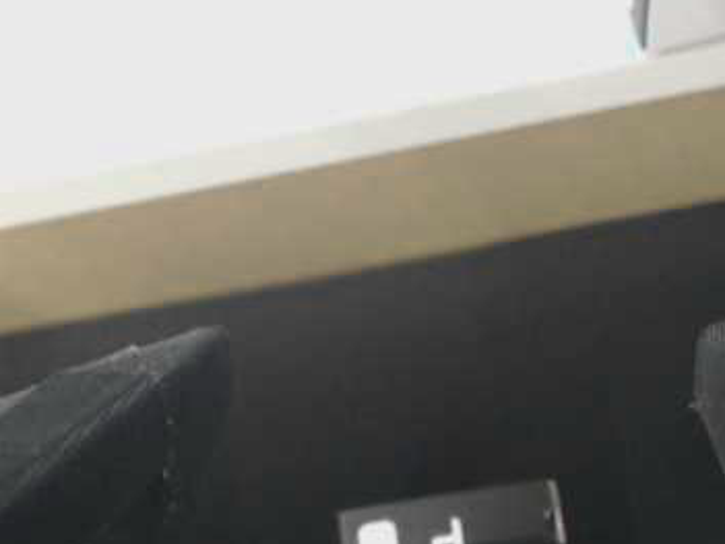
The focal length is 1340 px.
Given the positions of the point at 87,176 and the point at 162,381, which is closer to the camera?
the point at 162,381

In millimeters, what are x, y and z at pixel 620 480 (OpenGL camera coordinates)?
(65, -53, -336)

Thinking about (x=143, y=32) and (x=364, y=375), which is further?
(x=364, y=375)

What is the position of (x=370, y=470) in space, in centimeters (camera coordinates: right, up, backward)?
(0.2, -5.1, -34.7)

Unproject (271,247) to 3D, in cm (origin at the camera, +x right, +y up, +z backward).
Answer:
(-2.4, 0.6, -35.8)

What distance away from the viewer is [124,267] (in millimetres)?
359

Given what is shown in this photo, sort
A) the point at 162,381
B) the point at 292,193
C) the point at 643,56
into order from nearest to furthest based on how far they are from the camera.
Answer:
the point at 162,381
the point at 643,56
the point at 292,193

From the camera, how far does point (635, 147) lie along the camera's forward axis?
0.334 metres

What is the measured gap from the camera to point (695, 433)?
0.338m

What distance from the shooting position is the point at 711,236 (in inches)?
14.17

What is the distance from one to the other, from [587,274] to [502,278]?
0.023 meters

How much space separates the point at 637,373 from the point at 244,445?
0.105m

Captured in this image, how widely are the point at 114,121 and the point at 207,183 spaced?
0.023 meters

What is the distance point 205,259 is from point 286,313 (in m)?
0.027

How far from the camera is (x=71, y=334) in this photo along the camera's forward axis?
1.251ft

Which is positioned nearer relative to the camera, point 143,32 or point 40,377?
point 143,32

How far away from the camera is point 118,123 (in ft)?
0.939

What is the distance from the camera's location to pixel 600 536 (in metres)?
0.331

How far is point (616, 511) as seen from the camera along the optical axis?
0.333 metres

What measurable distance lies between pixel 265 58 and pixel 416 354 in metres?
0.105

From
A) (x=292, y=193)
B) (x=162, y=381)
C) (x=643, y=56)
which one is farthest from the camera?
(x=292, y=193)

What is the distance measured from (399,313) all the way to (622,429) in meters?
0.068

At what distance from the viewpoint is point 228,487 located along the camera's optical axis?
0.351 meters
